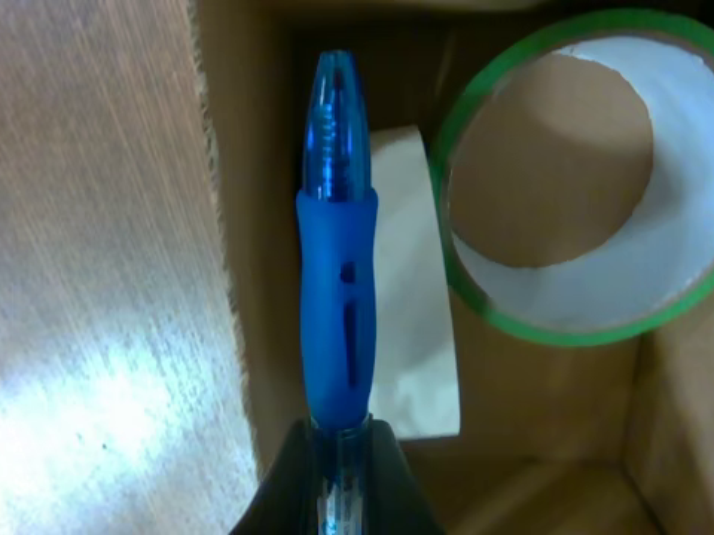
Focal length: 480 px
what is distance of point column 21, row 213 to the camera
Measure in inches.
The depth is 7.7 inches.
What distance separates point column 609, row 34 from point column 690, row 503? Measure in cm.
Close to 16.8 centimeters.
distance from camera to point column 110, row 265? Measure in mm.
202 millimeters from the camera.
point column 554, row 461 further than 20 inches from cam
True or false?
False.
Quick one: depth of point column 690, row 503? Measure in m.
Looks like 0.182 meters.
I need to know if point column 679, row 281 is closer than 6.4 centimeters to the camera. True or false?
False.
